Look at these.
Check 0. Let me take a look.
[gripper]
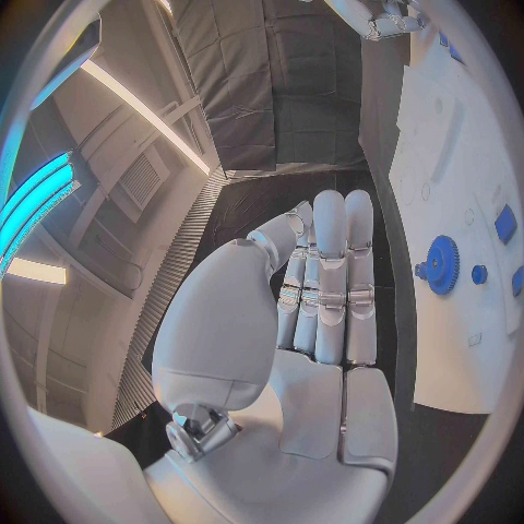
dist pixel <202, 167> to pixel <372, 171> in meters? 1.953 m
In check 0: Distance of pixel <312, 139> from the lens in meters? Approximately 0.968 m.
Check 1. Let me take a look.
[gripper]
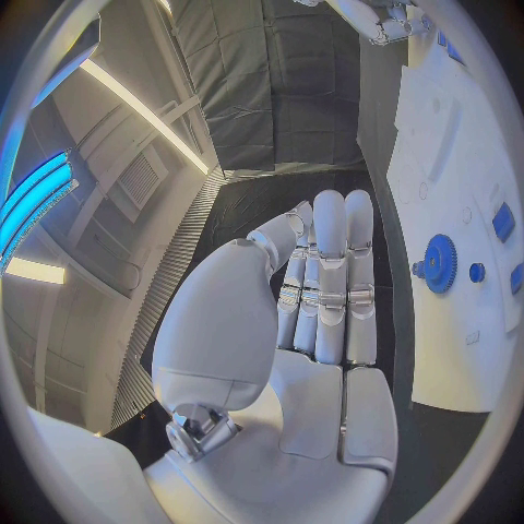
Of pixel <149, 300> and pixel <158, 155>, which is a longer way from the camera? Probably pixel <158, 155>.
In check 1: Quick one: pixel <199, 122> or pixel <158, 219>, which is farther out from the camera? That would be pixel <199, 122>.
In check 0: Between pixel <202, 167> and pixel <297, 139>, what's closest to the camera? pixel <297, 139>
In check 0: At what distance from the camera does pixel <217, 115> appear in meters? Close to 0.994 m.
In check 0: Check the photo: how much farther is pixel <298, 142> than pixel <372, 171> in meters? By about 0.667 m.
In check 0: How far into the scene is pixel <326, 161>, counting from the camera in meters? Roughly 1.048 m from the viewpoint.
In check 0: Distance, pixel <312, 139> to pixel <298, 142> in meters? approx 0.108 m
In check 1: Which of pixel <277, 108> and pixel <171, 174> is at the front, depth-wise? Pixel <277, 108> sits closer.
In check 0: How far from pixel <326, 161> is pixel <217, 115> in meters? About 0.980 m.
